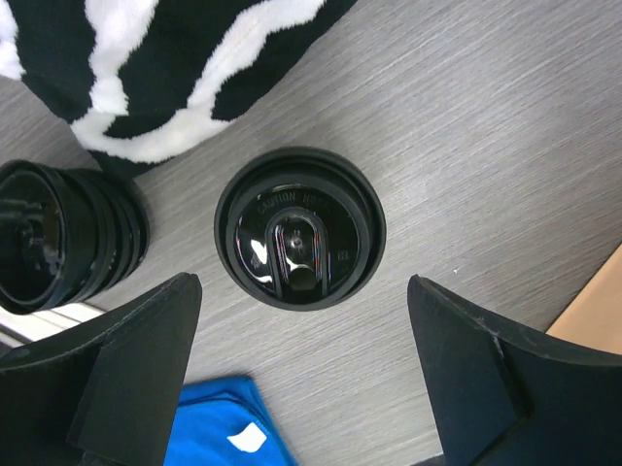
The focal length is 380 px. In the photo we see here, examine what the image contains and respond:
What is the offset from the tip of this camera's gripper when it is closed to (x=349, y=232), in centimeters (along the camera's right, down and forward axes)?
(2.1, -1.9, 3.4)

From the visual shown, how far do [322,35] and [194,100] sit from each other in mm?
93

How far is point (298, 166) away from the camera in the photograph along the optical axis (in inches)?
7.09

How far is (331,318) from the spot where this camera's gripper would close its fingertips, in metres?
0.18

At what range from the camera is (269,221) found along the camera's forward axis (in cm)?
18.3

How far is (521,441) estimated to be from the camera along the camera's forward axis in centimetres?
7.3

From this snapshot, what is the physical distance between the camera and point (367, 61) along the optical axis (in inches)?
9.87

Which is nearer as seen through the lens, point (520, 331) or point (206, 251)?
point (520, 331)

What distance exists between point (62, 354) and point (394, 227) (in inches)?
9.67

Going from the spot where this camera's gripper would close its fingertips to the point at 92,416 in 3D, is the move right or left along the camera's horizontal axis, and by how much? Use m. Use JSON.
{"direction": "left", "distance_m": 0.040}

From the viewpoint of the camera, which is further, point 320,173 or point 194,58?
point 194,58

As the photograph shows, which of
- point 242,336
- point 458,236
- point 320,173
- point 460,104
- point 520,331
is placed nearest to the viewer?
point 520,331

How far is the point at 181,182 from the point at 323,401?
22.9 centimetres

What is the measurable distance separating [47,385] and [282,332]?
27.0cm

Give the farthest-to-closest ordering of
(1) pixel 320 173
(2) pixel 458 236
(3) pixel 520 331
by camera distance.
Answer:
(2) pixel 458 236, (1) pixel 320 173, (3) pixel 520 331

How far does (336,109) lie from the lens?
262mm

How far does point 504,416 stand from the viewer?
7.7cm

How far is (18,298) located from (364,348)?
0.25 metres

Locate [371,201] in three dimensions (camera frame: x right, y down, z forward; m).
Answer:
(0.029, -0.017, 0.188)

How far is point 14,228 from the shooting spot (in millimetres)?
235

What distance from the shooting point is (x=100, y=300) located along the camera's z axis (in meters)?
0.32

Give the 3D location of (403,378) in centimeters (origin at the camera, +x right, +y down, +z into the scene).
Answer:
(8.1, 12.6, 33.5)

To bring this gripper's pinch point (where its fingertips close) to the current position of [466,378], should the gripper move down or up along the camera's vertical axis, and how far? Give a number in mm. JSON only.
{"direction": "down", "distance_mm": 18}

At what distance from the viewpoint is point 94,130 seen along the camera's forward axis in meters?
0.26

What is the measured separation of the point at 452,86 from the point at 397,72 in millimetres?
39

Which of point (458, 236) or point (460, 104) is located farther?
point (458, 236)

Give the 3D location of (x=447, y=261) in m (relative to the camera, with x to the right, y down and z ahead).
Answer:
(0.105, 0.021, 0.296)
